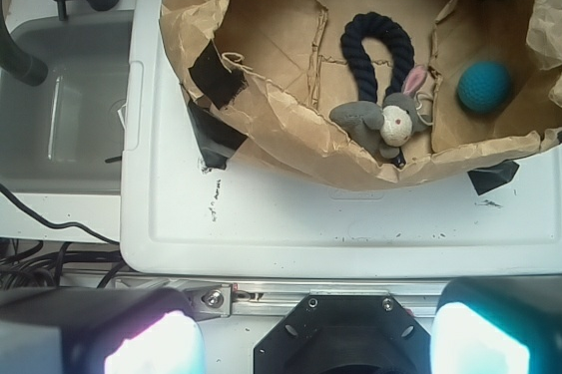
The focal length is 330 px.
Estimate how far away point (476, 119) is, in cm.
27.5
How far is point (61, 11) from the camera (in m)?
0.31
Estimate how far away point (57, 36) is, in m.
0.33
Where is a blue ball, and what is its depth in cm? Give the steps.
Location: (484, 86)
Edge pixels: (458, 87), (510, 87)
Size in pixels = 510 - 458 = 52 px
Actual size: about 3.9 cm
Depth = focal length * actual size / size in pixels = 330 * 3.9 / 52 = 24.8 cm
